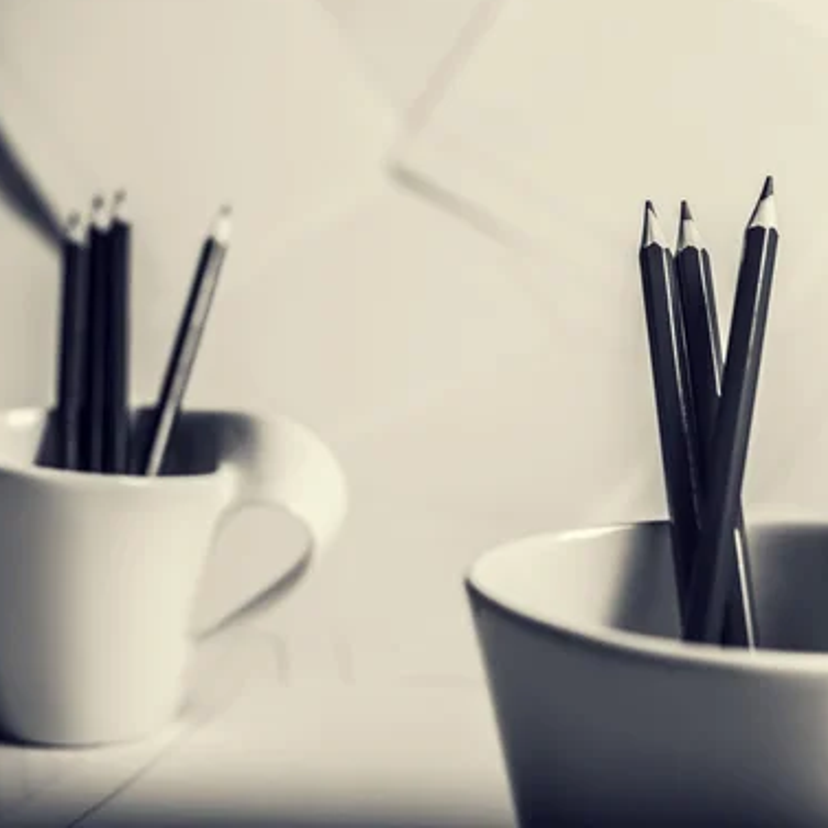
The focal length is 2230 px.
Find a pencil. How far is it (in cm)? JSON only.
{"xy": [730, 446], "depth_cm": 51.9}
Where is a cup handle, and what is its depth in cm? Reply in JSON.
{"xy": [275, 484], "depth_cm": 64.3}
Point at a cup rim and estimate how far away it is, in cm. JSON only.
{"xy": [719, 653], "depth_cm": 46.5}
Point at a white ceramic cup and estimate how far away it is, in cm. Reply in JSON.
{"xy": [110, 563], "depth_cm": 61.8}
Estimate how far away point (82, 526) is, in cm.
61.0
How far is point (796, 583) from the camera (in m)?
0.572
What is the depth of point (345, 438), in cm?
89.2
